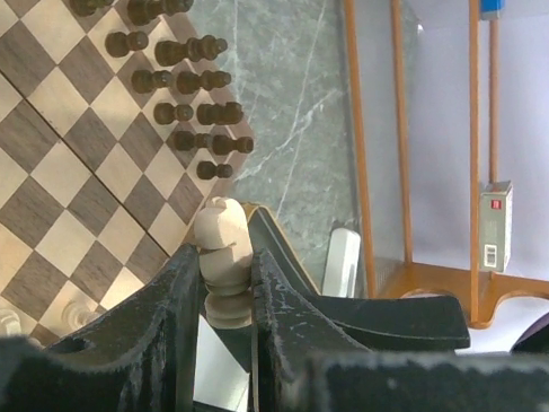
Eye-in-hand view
Tell me which of point (397, 341) and point (117, 280) sits nearer to the lens. -> point (397, 341)
Guess how far point (359, 255) is from the lens. Give it in cm. Number only. -> 71.0
So how far away from us is point (12, 243) in this picture, in cm? Number only. -> 25.7
